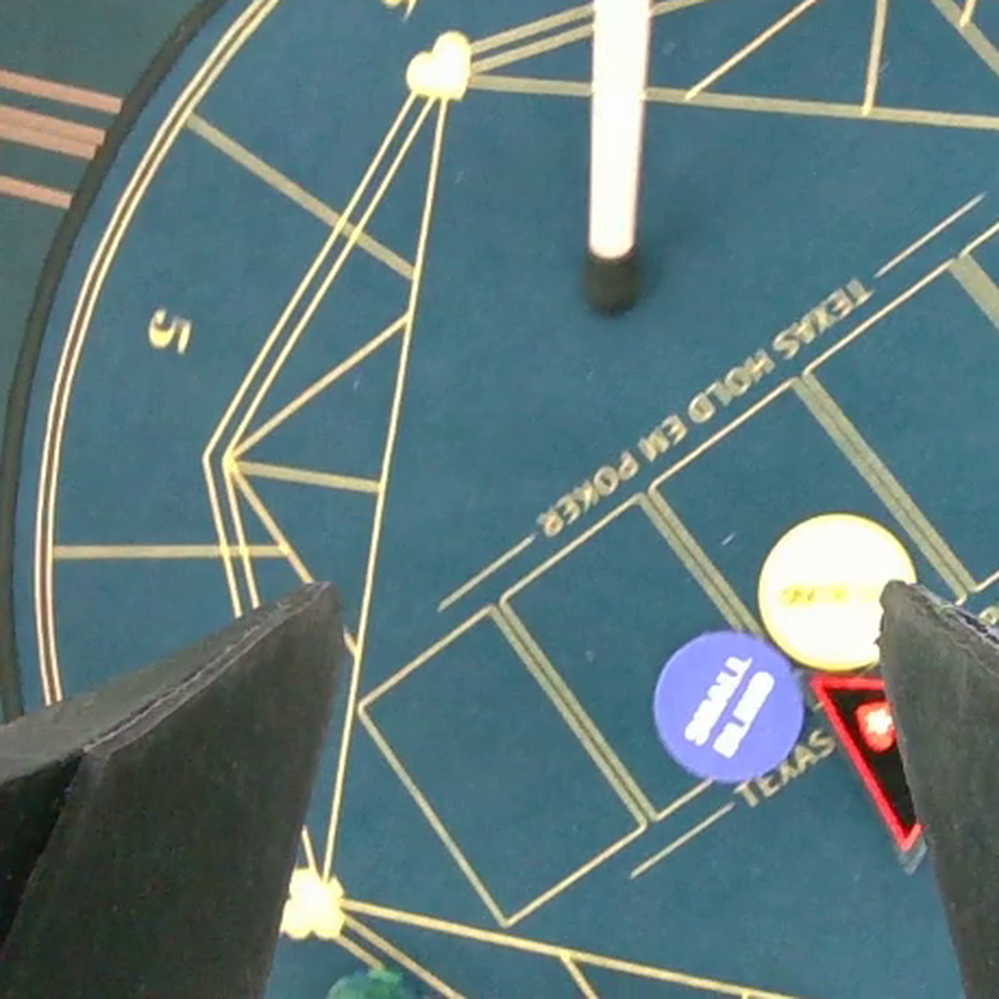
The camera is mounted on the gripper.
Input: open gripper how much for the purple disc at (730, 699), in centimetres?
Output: ~4.7 centimetres
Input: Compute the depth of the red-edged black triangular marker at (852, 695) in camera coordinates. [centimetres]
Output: ~29.7 centimetres
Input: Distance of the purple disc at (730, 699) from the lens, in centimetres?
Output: ~30.4 centimetres
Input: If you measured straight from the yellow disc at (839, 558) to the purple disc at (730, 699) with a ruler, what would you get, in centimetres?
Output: ~5.7 centimetres
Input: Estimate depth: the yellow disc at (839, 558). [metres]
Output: ~0.301 metres
